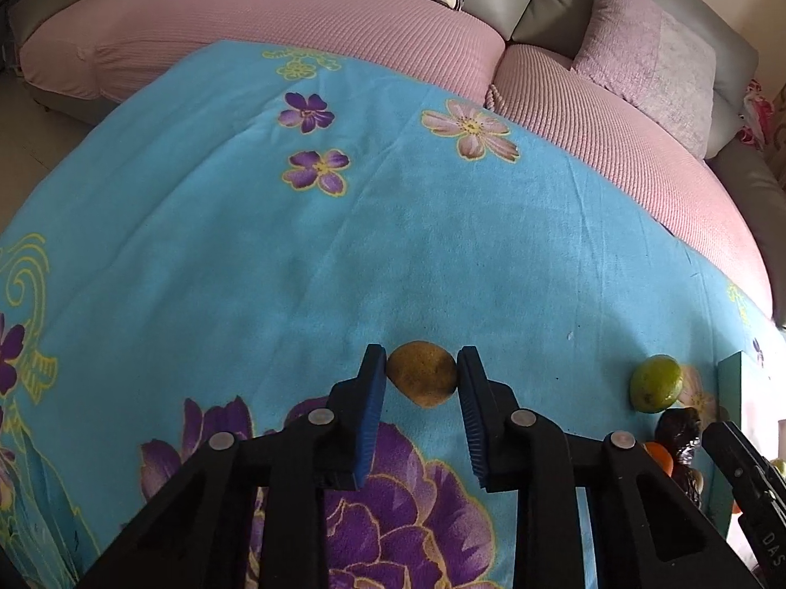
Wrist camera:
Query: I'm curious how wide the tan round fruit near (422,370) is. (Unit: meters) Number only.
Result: 0.025
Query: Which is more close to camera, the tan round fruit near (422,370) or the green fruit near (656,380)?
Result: tan round fruit
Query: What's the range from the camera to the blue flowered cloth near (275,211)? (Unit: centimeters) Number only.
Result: 16.6
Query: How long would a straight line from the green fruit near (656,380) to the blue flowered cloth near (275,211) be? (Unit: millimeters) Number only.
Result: 247
